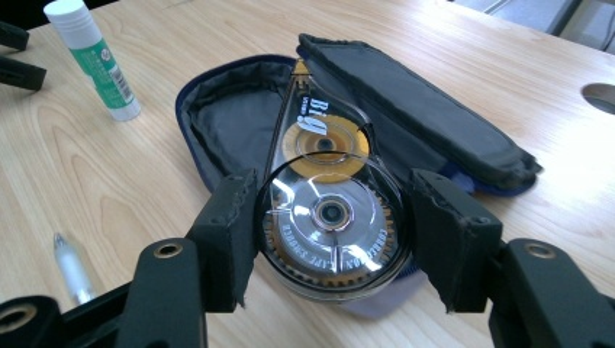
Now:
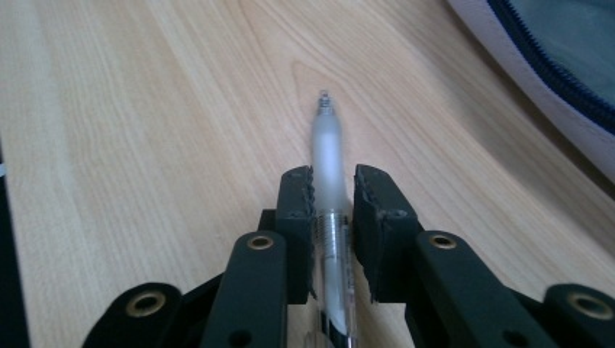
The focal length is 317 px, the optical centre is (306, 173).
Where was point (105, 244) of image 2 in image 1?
out of view
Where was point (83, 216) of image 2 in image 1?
out of view
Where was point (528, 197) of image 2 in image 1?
hidden
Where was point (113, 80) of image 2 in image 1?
out of view
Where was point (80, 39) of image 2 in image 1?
out of view
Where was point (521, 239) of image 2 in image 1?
hidden
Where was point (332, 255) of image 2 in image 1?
hidden
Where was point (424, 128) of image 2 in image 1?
[176, 225]
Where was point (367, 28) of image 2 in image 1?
[154, 165]
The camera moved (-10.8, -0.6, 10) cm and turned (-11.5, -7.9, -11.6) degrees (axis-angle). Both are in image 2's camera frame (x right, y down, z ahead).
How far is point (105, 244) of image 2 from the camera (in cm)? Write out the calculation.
Match in image 1: out of view, so can't triangulate
Depth by eye ~ 11.0 cm
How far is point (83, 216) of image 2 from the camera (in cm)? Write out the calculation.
Match in image 1: out of view, so can't triangulate
Depth by eye ~ 11.5 cm
